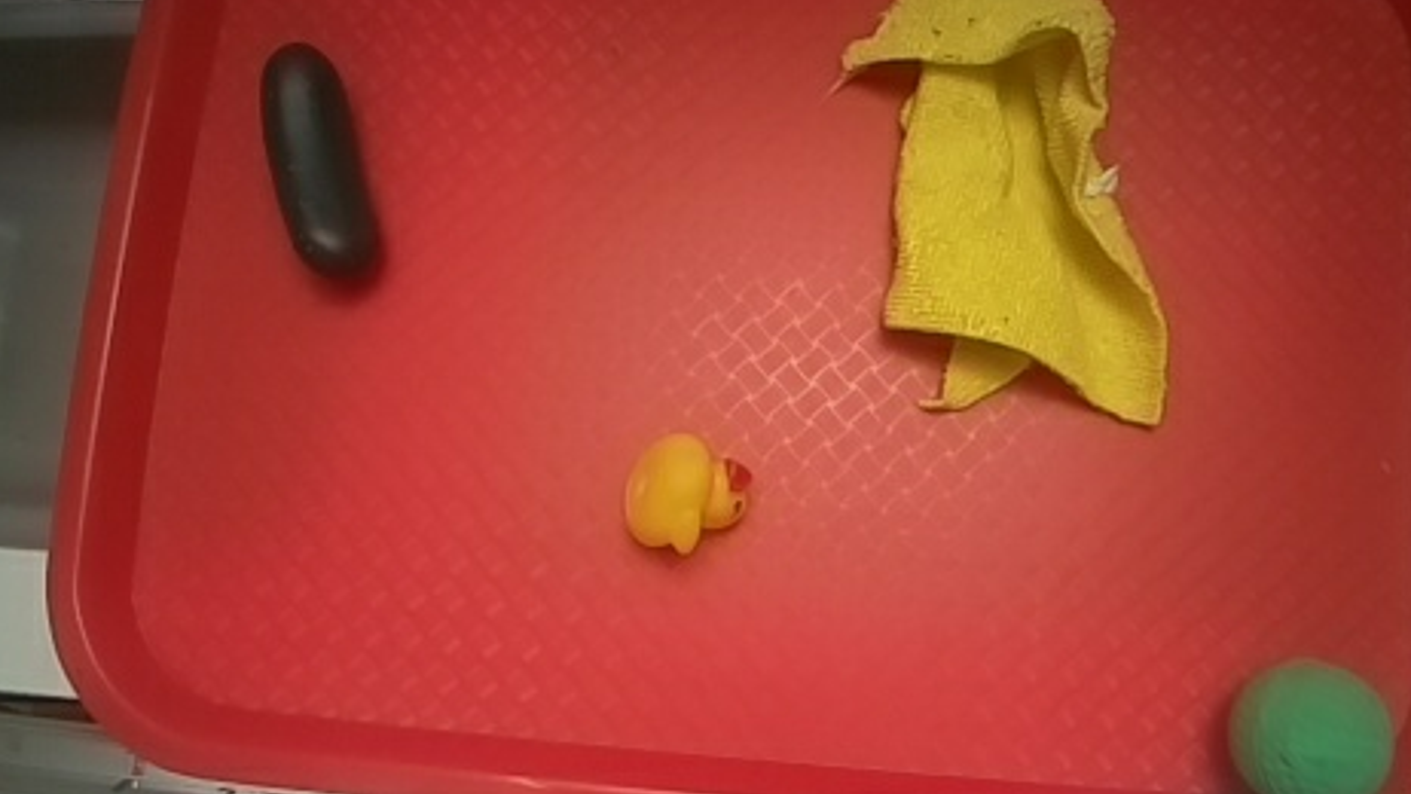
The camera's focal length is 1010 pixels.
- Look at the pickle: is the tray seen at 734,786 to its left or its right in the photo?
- Right
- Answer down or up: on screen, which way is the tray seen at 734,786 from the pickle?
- Down
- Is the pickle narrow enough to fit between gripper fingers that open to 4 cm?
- Yes
